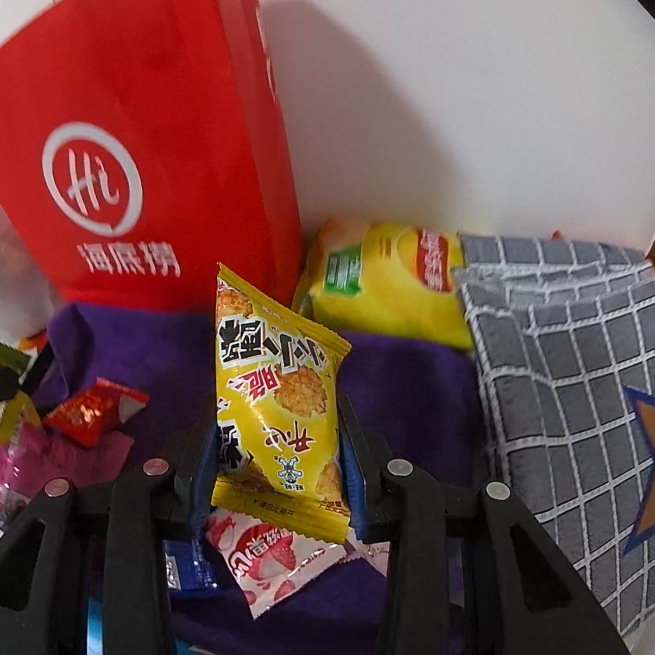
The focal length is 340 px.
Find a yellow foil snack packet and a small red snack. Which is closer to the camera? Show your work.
Yellow foil snack packet: at (278, 361), depth ≈ 9.9 cm
Small red snack: at (100, 408), depth ≈ 20.4 cm
Depths: 9.9 < 20.4
Closer: yellow foil snack packet
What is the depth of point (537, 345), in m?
0.189
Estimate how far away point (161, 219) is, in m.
0.187
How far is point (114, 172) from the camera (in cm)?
16.4
